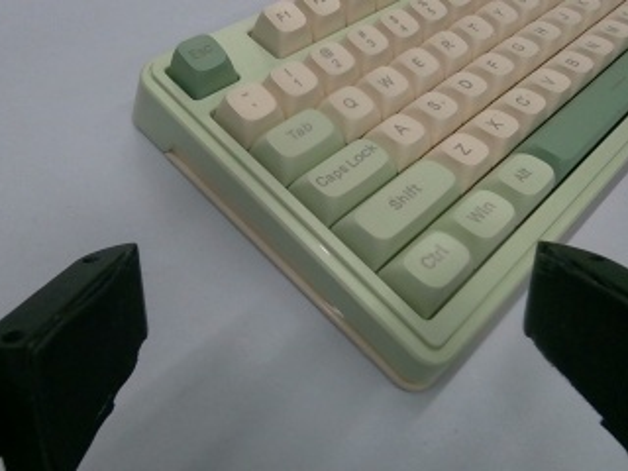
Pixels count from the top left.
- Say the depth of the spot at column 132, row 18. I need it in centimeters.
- About 21.7 centimeters.
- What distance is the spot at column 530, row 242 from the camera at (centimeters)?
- About 13.1 centimeters.
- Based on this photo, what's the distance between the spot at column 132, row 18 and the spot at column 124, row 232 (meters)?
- About 0.136 meters.
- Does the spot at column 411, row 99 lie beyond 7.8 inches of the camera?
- No.
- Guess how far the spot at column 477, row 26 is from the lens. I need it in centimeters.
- About 18.1 centimeters.
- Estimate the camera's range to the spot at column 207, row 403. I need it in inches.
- About 4.6 inches.
